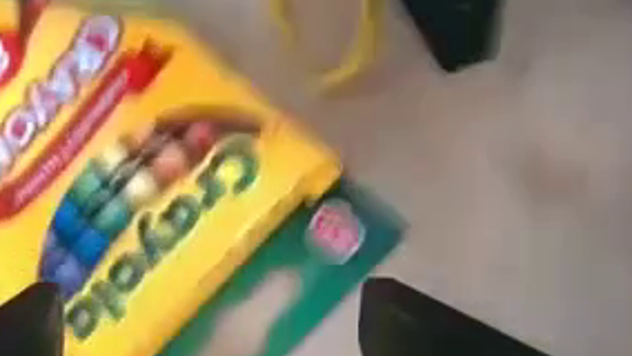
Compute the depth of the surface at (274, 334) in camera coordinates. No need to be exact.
14 centimetres
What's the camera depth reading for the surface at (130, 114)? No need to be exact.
15 centimetres
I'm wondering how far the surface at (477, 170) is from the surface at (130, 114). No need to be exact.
7 centimetres
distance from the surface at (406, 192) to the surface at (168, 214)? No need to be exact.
4 centimetres
